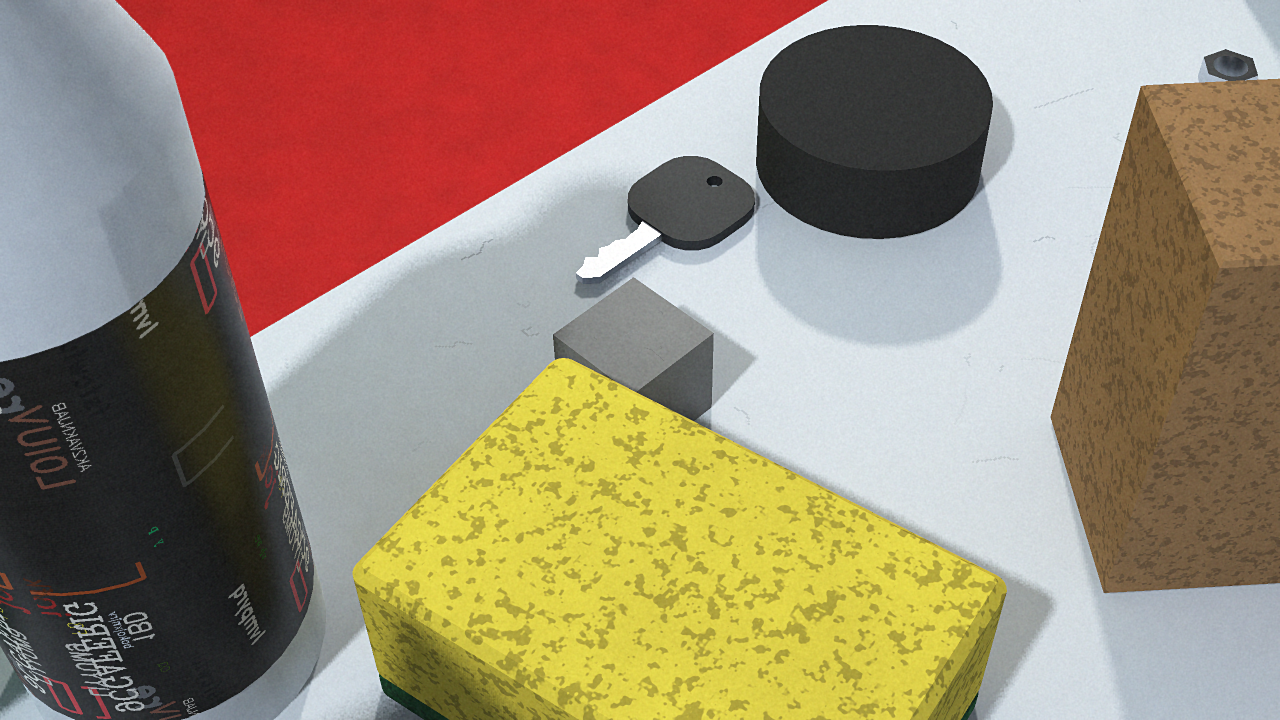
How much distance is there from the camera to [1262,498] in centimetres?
29.4

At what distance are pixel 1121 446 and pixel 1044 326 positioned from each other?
0.230ft

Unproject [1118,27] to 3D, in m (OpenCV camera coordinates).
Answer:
(0.133, -0.093, 0.442)

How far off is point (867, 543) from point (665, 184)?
0.478ft

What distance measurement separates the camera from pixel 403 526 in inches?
11.00

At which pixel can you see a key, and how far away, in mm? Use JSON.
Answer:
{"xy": [677, 213], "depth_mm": 388}

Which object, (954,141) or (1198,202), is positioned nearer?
(1198,202)

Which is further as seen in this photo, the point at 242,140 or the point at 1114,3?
the point at 242,140

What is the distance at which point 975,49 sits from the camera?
0.436 metres

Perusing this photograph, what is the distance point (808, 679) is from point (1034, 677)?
0.067 meters

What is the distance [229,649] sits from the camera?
0.909 ft

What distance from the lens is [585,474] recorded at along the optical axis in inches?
11.28

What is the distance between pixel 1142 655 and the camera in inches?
12.05

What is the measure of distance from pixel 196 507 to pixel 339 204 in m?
1.241

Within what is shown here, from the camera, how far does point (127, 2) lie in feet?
5.522

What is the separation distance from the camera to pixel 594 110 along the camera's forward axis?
154.9cm

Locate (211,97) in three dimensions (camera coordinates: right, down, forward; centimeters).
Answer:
(-42.5, -26.1, 157.2)

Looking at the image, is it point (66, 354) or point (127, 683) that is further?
point (127, 683)
